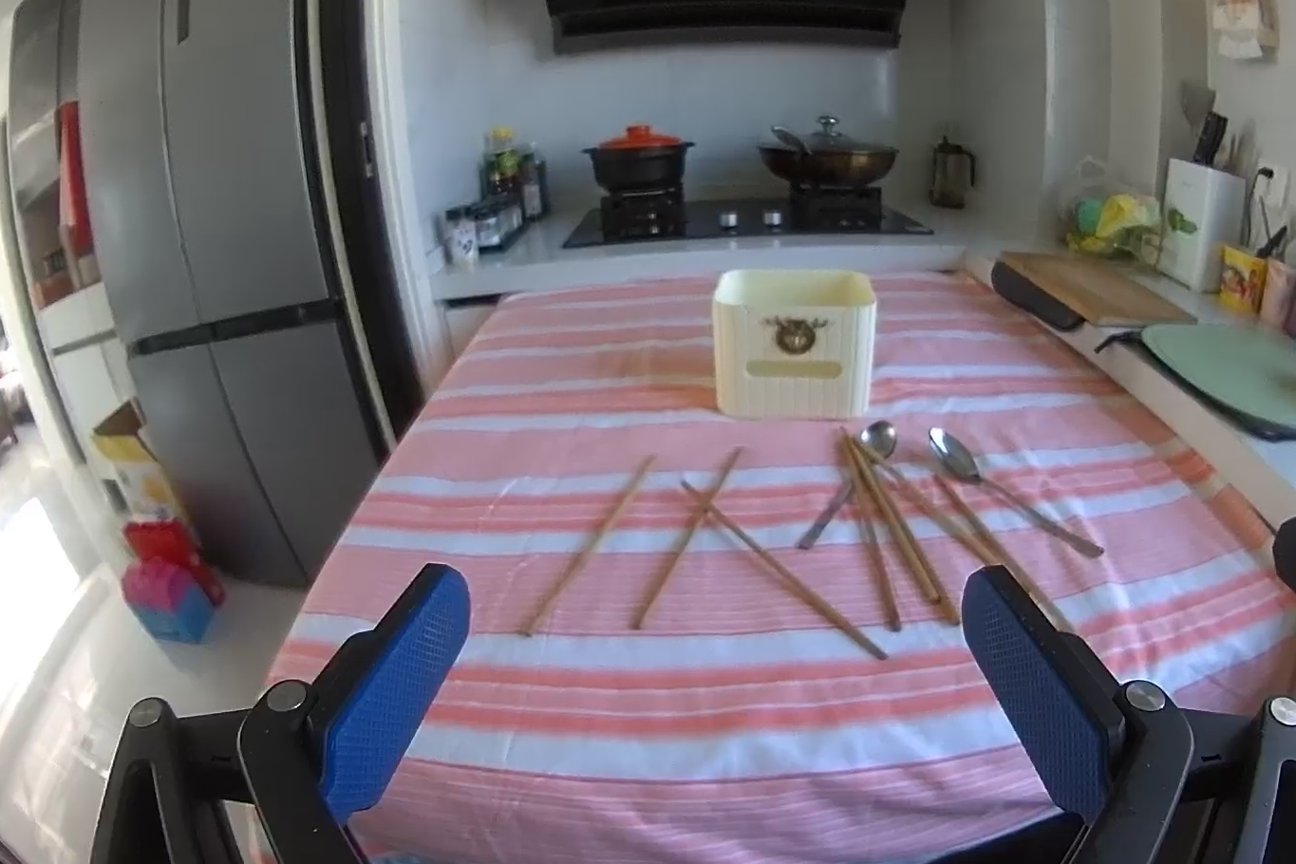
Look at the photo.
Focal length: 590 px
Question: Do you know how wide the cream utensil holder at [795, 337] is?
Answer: roughly 158 mm

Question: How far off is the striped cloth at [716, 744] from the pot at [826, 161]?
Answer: About 1106 mm.

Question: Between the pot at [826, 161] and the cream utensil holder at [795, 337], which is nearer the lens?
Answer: That's the cream utensil holder.

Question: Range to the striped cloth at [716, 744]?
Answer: That's 289 mm.

